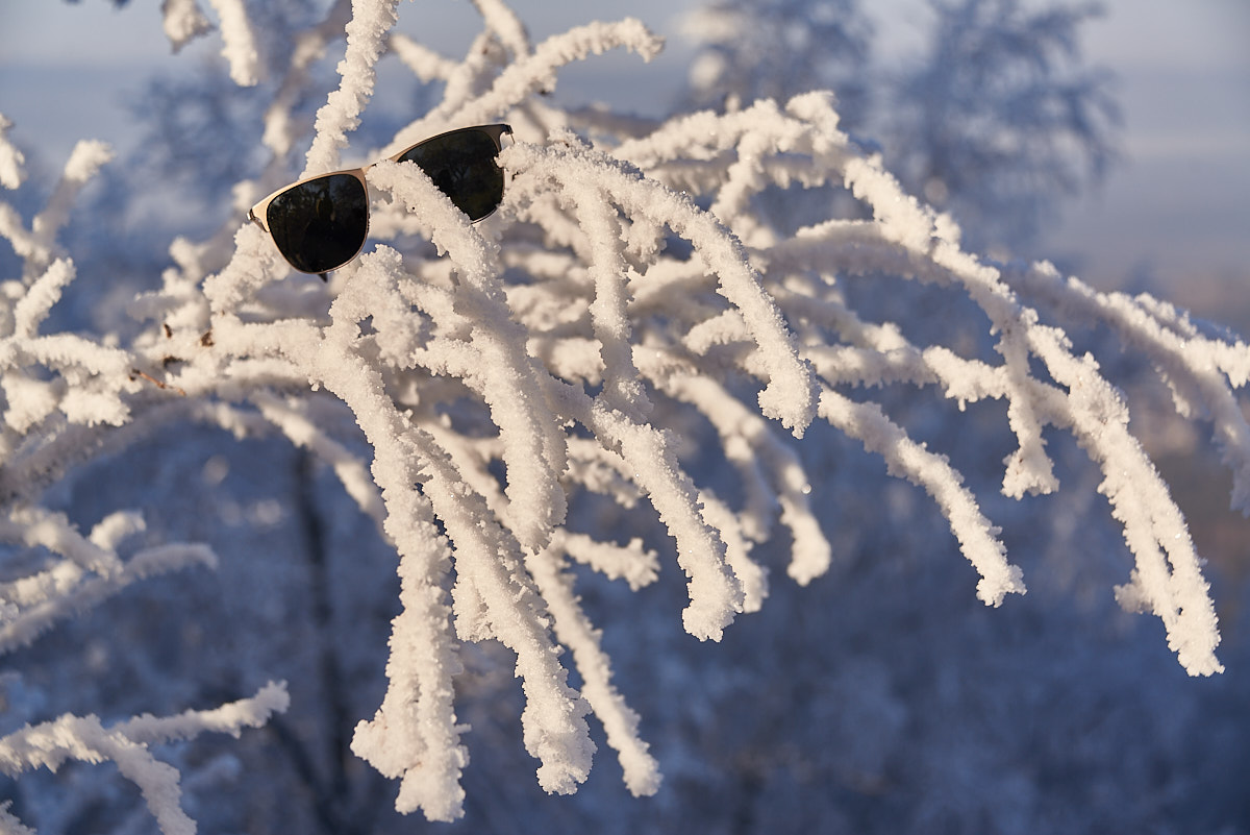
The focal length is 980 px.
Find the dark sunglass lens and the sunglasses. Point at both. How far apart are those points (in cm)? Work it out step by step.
Dark sunglass lens: at (463, 169), depth ~ 50.5 cm
Sunglasses: at (343, 198), depth ~ 48.7 cm
Difference across the image ~ 6.0 cm
Depth difference = 50.5 - 48.7 = 1.8 cm
Distance = sqrt(difference across the image**2 + depth difference**2) = sqrt(6.0**2 + 1.8**2) = 6.3 cm
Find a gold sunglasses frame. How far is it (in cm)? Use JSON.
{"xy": [360, 175], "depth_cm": 48.0}
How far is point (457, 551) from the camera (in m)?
0.43
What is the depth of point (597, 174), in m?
0.45
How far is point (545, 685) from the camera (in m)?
0.41
